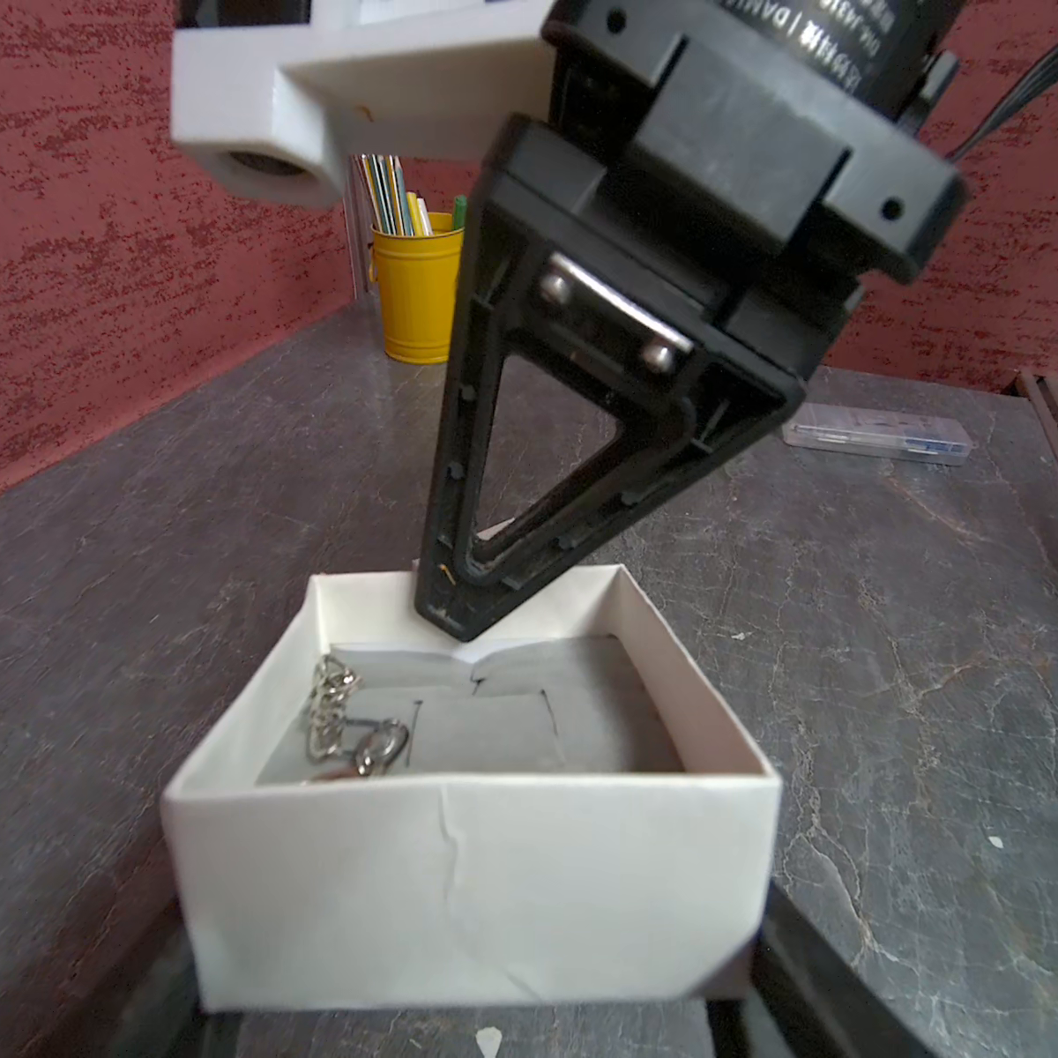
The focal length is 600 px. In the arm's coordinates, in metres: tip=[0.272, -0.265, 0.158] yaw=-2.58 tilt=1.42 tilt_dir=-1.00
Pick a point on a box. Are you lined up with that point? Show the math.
Box: pixel (417, 890)
Where the gripper would land, going straight down: below the picture
Offset right in the picture ≈ -0.006 m
Offset up in the picture ≈ -0.015 m (measured parallel to the ground, though from here the point appears above the landing spot)
Picture right, in the arm's axes = (cos(yaw), sin(yaw)) = (cos(-2.58), sin(-2.58)) = (-0.846, -0.533)
Picture up, in the arm's axes = (-sin(yaw), cos(yaw)) = (0.533, -0.846)
Move = offset right × picture right + offset up × picture up = -0.006 × (-0.846, -0.533) + (-0.015) × (0.533, -0.846) = (-0.003, 0.016) m
New position = tip + move = (0.272, -0.265) + (-0.003, 0.016) = (0.269, -0.249) m
Length of the move = √((-0.003)² + 0.016²) = 0.016 m
Lined up (within 0.02 m)? 0.016 < 0.02, so yes
